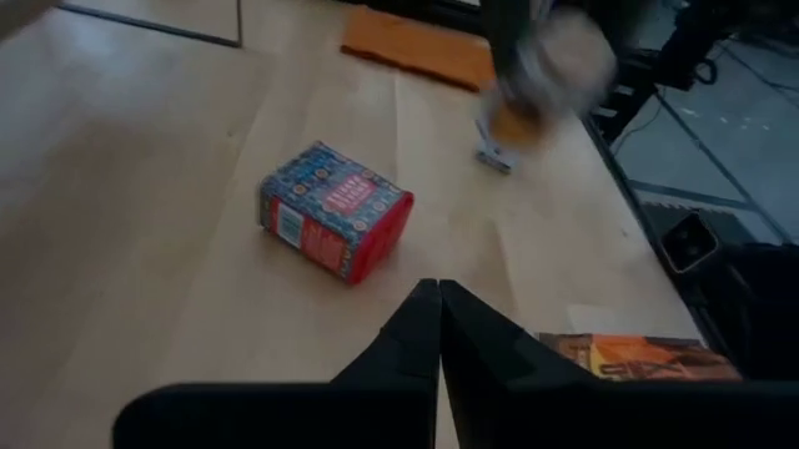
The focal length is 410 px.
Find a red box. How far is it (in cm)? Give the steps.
Location: (333, 208)
Edges: (268, 175), (393, 246)
Apparent span = √((393 − 268)² + (246 − 175)²) = 144 px
Physical span ≈ 9.3 cm
Depth = focal length × physical span / apparent span = 410 × 9.3 / 144 = 26.5 cm
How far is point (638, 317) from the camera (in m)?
0.312
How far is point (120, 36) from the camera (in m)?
0.388
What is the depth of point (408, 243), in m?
0.304
